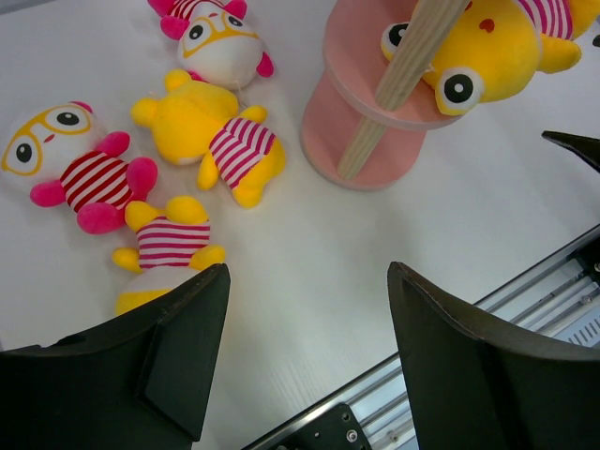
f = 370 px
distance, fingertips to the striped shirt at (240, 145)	326 mm.
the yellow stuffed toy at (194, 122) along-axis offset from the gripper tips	300 mm.
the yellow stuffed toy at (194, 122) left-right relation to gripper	Left.
